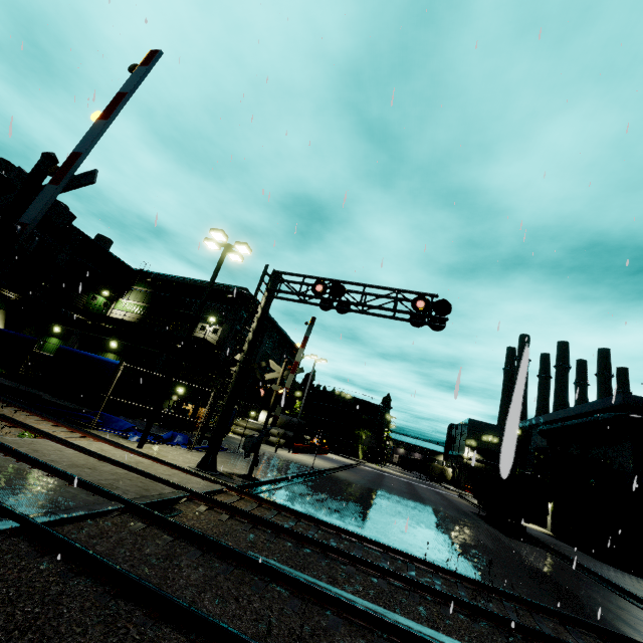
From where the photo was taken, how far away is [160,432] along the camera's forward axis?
20.4 meters

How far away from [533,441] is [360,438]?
121ft

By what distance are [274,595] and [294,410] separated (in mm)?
67884

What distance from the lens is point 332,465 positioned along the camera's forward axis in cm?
3203

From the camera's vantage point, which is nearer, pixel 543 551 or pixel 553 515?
pixel 543 551

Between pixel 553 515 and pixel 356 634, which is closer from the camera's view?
pixel 356 634

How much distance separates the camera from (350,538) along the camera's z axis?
9477 mm

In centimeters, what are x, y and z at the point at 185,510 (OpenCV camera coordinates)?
(-342, 476, 809)

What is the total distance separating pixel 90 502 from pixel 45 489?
92cm

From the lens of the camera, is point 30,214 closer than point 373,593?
Yes

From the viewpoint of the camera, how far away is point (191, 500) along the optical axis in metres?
8.84

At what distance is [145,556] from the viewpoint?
17.3 feet

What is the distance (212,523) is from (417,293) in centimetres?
1023

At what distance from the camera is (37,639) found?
3.26 m

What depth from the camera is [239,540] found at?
7.38 meters

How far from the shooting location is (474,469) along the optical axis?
68750 mm

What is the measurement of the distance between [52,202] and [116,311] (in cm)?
3849

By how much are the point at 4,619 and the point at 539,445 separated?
144ft

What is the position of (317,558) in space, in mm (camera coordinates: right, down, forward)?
(-81, 5453, 7410)

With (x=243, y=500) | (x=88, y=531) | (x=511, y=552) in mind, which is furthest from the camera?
(x=511, y=552)

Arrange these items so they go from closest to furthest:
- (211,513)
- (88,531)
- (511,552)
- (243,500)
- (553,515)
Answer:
(88,531)
(211,513)
(243,500)
(511,552)
(553,515)

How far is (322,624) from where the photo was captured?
489 cm

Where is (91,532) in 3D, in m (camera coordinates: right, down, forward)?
(-3.92, 3.61, 5.48)
